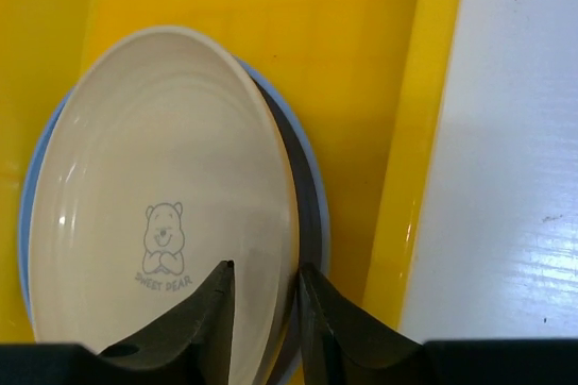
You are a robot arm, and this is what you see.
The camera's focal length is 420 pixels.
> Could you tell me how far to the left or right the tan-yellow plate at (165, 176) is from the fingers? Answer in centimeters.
5.2cm left, more or less.
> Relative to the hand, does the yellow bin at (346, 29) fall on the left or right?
For the yellow bin at (346, 29), it's right.
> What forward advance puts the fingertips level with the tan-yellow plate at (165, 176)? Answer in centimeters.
Looks like 7.4cm.
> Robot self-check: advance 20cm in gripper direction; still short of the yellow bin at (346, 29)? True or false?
False
